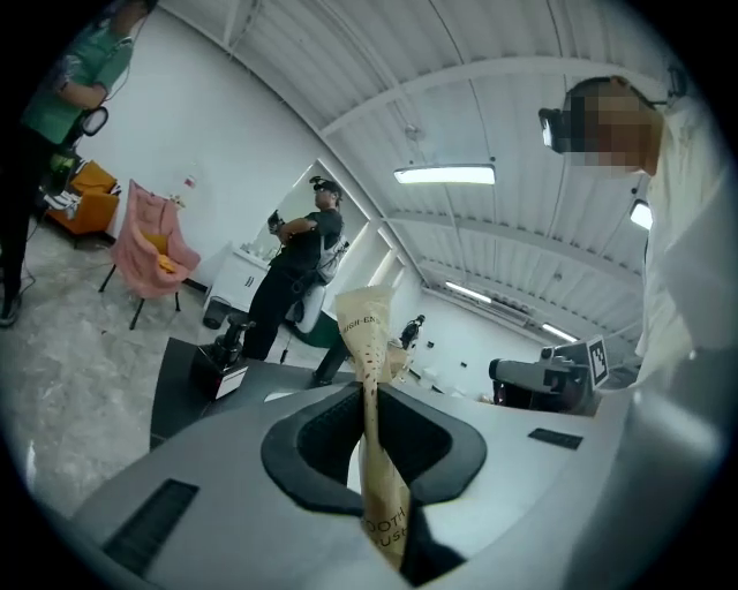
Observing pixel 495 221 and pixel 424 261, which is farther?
pixel 424 261

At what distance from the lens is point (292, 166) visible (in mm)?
2039

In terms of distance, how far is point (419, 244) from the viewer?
407.5 centimetres

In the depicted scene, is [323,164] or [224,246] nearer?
[224,246]

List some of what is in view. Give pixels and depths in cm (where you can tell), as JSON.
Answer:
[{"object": "packet", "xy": [370, 345], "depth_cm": 11.2}, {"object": "counter", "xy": [182, 367]}]

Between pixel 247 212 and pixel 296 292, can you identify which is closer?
pixel 296 292

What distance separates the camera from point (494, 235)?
2028mm

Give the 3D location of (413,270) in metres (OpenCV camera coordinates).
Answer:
(1.267, -0.717, 4.937)

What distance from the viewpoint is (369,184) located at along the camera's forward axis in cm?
277.8

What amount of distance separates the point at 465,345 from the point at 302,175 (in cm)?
529.1

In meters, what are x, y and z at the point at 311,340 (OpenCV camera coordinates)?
(-0.949, 0.752, 2.712)

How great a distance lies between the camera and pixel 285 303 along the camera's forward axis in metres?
1.11

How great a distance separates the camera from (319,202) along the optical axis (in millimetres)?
1153

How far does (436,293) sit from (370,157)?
155.34 inches

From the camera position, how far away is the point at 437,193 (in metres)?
2.23

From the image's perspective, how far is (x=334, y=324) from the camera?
9.467 feet

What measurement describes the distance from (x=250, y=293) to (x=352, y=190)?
7.976ft

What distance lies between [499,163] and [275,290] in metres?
2.37
